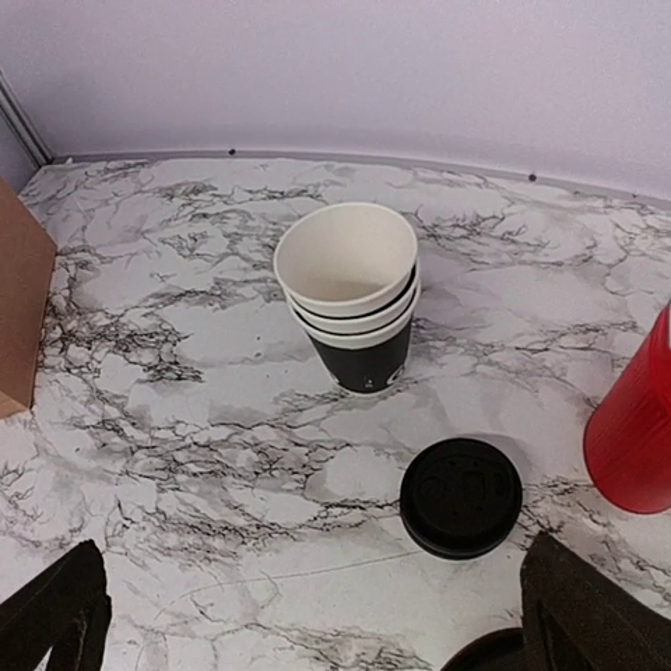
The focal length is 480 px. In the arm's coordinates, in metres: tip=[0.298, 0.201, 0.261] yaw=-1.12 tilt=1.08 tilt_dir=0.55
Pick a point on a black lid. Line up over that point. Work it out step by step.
Black lid: at (463, 489)
Where the gripper would land: (381, 611)
Error right in the picture: about 0.064 m
Error up in the picture: about 0.077 m
Picture right, in the arm's axes = (cos(yaw), sin(yaw)) = (cos(-1.12), sin(-1.12)) = (0.436, -0.900)
Picture up, in the arm's axes = (-sin(yaw), cos(yaw)) = (0.900, 0.436)
Move = error right * picture right + error up * picture up = 0.064 * (0.436, -0.900) + 0.077 * (0.900, 0.436) = (0.097, -0.024) m
Goal = tip + move = (0.298, 0.201) + (0.097, -0.024) = (0.395, 0.177) m
Distance to move = sqrt(0.097^2 + (-0.024)^2) = 0.100 m
Lined up before moving (within 0.02 m)? 0.100 >= 0.02, so no
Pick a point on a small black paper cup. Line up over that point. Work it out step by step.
Small black paper cup: at (366, 362)
Where the gripper would land: (381, 611)
Error right in the picture: about 0.006 m (as if seen from straight overhead; perspective puts the point's pixel left of the landing spot)
Error up in the picture: about 0.162 m
Picture right, in the arm's axes = (cos(yaw), sin(yaw)) = (cos(-1.12), sin(-1.12)) = (0.436, -0.900)
Picture up, in the arm's axes = (-sin(yaw), cos(yaw)) = (0.900, 0.436)
Move = error right * picture right + error up * picture up = 0.006 * (0.436, -0.900) + 0.162 * (0.900, 0.436) = (0.148, 0.065) m
Goal = tip + move = (0.298, 0.201) + (0.148, 0.065) = (0.446, 0.266) m
Distance to move = sqrt(0.148^2 + 0.065^2) = 0.162 m
Lined up before moving (within 0.02 m)? 0.162 >= 0.02, so no
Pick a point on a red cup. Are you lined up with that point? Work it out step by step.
Red cup: at (652, 450)
Where the gripper would land: (381, 611)
Error right in the picture: about 0.172 m
Error up in the picture: about 0.060 m
Picture right, in the arm's axes = (cos(yaw), sin(yaw)) = (cos(-1.12), sin(-1.12)) = (0.436, -0.900)
Picture up, in the arm's axes = (-sin(yaw), cos(yaw)) = (0.900, 0.436)
Move = error right * picture right + error up * picture up = 0.172 * (0.436, -0.900) + 0.060 * (0.900, 0.436) = (0.129, -0.129) m
Goal = tip + move = (0.298, 0.201) + (0.129, -0.129) = (0.427, 0.072) m
Distance to move = sqrt(0.129^2 + (-0.129)^2) = 0.182 m
Lined up (within 0.02 m)? 0.182 >= 0.02, so no
